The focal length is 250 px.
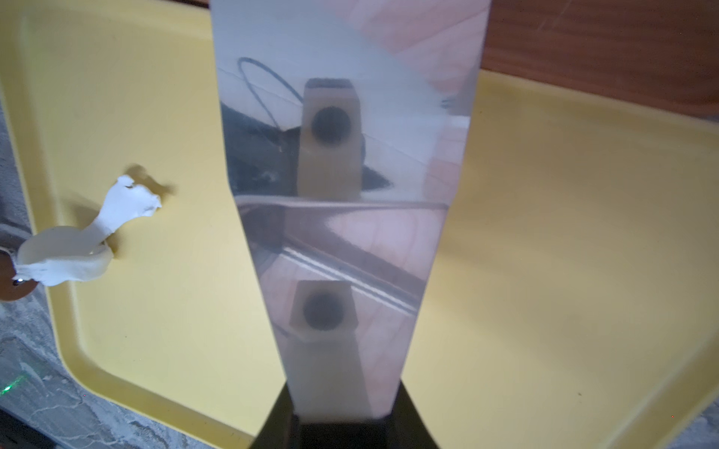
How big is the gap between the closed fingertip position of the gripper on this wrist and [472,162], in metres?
0.098

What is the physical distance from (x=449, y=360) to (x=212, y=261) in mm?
158

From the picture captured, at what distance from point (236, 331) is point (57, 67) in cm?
17.9

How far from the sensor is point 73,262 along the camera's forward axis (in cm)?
14.6

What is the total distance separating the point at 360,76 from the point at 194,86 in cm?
12.2

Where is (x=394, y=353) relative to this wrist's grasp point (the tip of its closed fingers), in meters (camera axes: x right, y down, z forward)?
(0.011, -0.021, -0.035)

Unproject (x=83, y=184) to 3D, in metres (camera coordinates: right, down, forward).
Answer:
(-0.171, -0.023, 0.164)

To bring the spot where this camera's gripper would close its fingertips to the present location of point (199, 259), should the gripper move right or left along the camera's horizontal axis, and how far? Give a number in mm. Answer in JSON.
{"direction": "left", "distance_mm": 95}

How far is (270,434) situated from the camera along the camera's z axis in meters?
0.063

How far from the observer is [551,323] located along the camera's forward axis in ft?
0.429

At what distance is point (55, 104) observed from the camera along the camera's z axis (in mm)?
149

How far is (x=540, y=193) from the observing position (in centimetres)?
11.4

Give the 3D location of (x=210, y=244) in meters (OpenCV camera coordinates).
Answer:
(-0.085, 0.013, 0.158)

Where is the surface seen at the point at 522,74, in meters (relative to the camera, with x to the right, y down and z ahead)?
(0.074, -0.056, 0.103)

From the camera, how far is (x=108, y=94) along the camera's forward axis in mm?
142

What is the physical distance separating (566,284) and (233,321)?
7.77 inches

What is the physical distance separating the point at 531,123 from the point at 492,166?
0.021m

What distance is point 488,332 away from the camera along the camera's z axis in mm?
139

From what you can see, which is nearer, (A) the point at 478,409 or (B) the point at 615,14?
(B) the point at 615,14

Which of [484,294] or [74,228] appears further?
[74,228]

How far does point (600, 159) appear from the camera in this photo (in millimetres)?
106

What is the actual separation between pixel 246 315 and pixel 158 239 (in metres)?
0.074

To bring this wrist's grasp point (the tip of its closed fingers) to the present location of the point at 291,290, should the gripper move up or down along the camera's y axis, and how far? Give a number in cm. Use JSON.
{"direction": "up", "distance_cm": 3.6}

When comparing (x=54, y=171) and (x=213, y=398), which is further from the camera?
(x=213, y=398)

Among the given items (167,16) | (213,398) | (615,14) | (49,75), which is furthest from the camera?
(213,398)

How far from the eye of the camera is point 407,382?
0.085 metres

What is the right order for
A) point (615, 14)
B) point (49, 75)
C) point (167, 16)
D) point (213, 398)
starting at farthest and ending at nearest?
point (213, 398) > point (49, 75) > point (167, 16) > point (615, 14)
